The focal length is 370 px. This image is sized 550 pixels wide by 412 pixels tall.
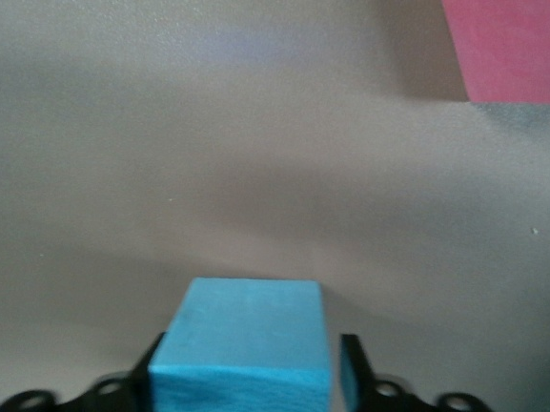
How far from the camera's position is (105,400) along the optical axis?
10.6cm

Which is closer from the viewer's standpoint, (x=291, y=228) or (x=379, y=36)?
(x=379, y=36)

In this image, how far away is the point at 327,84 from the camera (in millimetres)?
150

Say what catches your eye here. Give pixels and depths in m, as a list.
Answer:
- block [241,333]: 0.134 m

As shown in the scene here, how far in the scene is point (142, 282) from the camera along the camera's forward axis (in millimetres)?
176

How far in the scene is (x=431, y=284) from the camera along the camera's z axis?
17.4 centimetres

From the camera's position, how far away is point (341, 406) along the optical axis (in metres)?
0.195

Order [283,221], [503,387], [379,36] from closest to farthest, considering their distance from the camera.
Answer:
[379,36]
[283,221]
[503,387]

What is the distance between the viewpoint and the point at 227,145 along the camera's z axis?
158 mm

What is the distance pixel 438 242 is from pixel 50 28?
0.610ft

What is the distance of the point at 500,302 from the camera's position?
177 millimetres

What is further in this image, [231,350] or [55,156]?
[55,156]

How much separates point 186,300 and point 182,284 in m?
0.023

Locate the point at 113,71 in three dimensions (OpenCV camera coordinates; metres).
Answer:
(-0.065, -0.054, 0.150)

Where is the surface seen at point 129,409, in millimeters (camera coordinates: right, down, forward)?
(-40, 56, 100)

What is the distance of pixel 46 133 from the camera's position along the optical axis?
0.158 m

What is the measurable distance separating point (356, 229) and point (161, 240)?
0.294 feet

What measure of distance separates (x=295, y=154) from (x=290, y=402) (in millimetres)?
95
